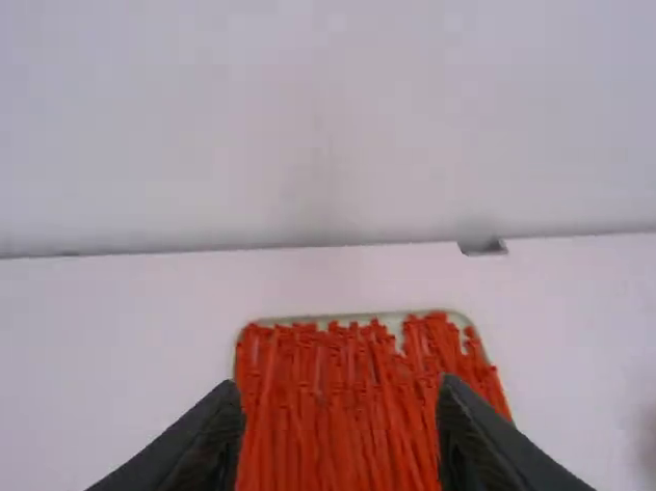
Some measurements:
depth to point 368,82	0.441 meters.
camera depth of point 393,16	0.400 meters.
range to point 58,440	0.361 meters.
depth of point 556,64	0.438 meters.
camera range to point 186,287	0.502 meters.
